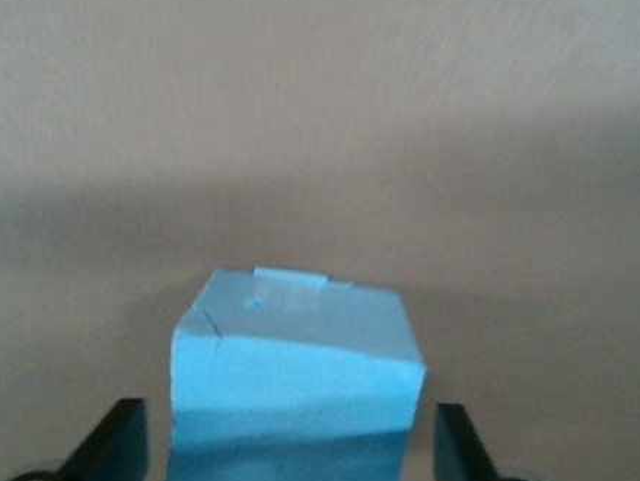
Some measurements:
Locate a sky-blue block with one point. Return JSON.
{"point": [290, 442]}
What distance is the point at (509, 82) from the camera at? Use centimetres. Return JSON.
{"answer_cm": 16.2}
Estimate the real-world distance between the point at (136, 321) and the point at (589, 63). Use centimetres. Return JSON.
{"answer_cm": 15.6}
